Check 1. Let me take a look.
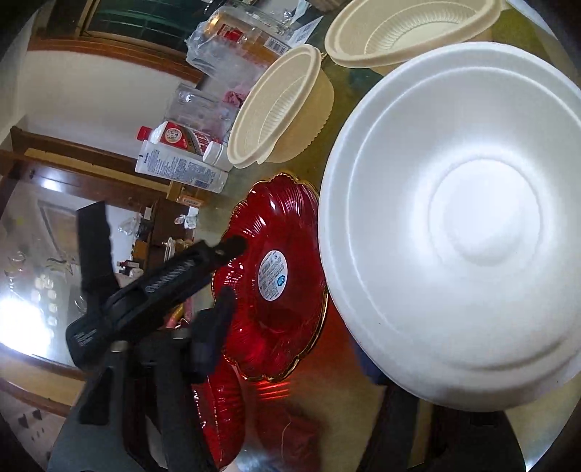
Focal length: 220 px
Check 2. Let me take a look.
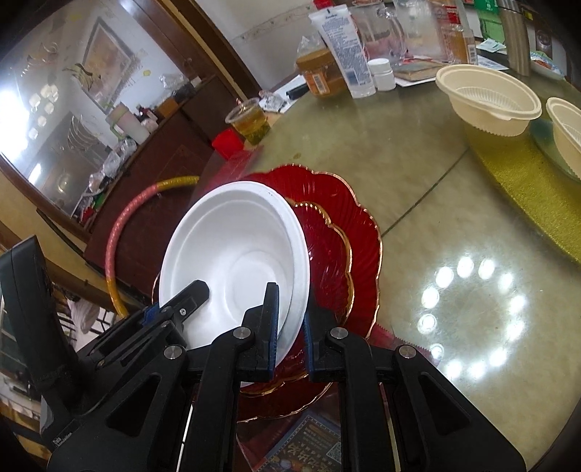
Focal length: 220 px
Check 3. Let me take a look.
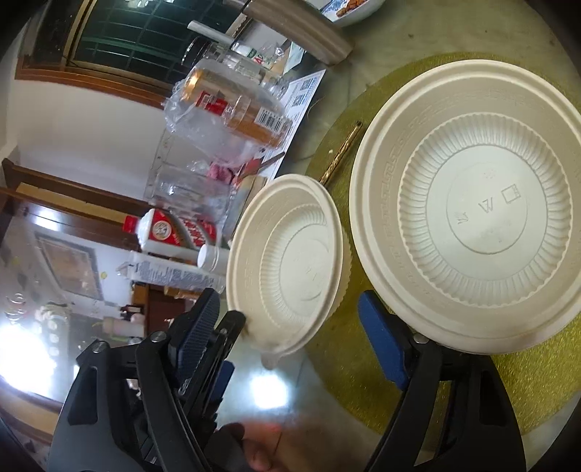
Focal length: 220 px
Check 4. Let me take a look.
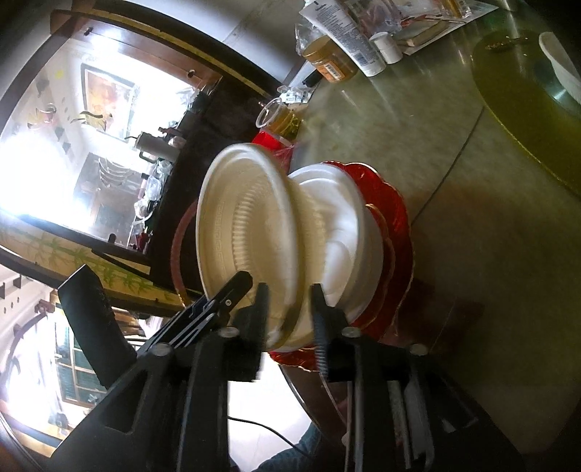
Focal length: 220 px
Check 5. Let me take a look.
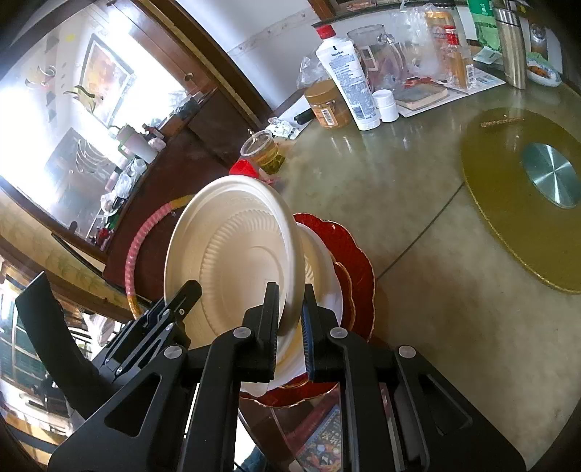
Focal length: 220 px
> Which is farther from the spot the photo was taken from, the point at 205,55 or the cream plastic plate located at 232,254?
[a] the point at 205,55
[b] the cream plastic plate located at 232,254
a
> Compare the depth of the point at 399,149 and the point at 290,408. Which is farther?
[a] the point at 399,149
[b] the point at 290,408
a
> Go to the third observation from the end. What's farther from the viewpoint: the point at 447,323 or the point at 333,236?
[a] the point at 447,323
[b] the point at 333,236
b
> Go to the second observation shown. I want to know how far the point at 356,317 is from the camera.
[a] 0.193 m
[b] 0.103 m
b
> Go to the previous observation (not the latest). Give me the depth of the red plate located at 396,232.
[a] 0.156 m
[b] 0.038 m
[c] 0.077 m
a
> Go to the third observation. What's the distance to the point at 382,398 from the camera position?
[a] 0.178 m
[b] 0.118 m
b
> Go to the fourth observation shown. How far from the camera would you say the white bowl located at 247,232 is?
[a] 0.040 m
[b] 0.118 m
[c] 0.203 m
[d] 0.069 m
c
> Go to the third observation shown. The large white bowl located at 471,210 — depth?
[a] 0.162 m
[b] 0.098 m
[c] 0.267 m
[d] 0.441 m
b
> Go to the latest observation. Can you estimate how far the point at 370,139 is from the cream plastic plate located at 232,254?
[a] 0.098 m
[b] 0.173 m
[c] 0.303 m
c
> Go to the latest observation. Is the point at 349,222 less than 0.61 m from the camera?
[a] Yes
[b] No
a
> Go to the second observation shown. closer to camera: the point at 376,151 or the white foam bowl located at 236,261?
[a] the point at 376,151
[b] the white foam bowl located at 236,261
b
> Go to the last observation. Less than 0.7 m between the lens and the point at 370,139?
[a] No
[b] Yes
b
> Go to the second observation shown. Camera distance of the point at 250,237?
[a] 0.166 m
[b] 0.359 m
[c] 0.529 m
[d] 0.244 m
a
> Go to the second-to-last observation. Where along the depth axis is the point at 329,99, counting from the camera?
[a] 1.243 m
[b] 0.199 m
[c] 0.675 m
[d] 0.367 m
d
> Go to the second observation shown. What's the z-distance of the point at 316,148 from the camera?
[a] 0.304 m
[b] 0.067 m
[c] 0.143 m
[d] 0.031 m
a
